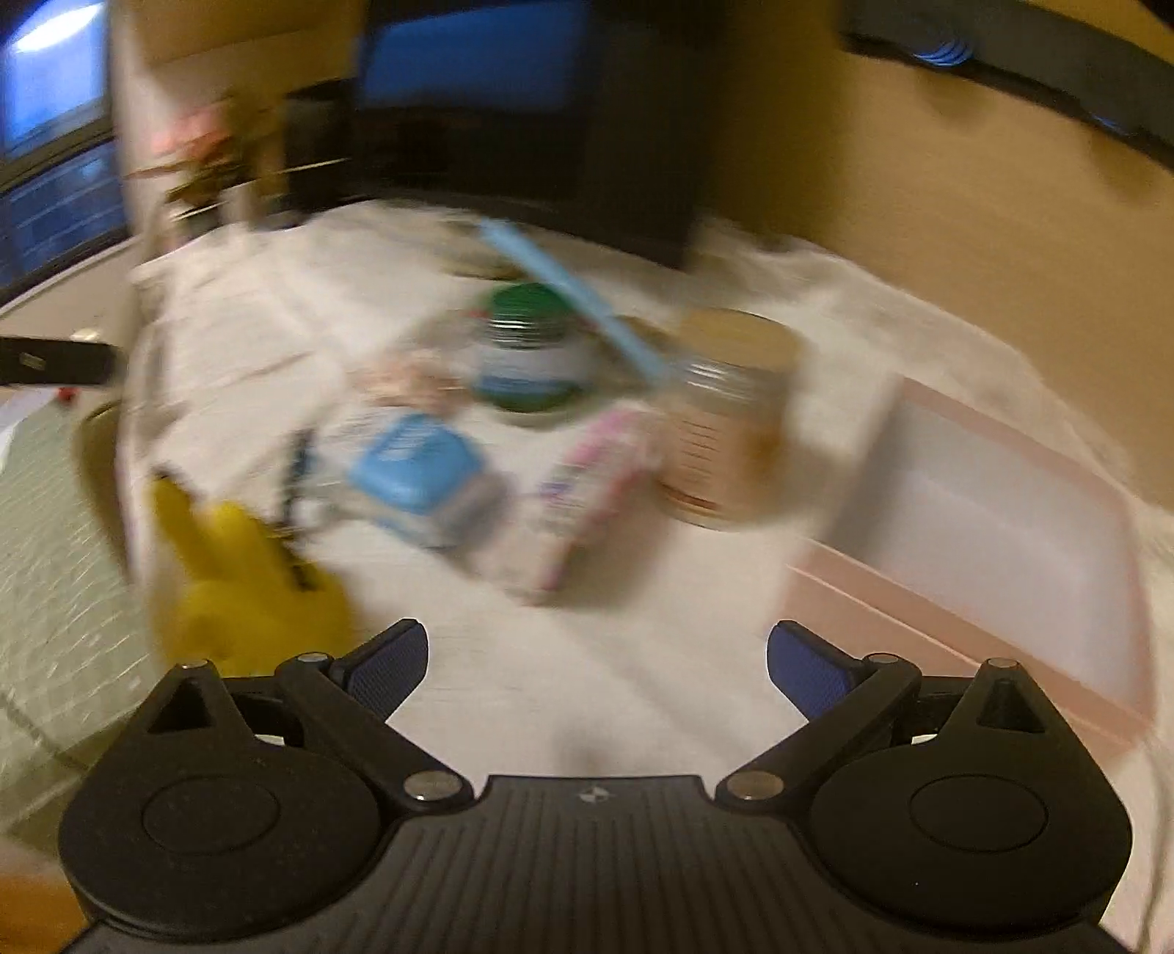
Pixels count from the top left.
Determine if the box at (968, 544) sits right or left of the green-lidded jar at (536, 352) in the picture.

Right.

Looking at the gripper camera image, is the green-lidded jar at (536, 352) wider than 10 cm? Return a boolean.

False

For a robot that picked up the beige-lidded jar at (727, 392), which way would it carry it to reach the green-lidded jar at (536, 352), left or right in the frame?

Left.

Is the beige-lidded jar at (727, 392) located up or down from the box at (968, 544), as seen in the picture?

Up.

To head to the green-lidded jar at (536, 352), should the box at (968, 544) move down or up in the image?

Up.

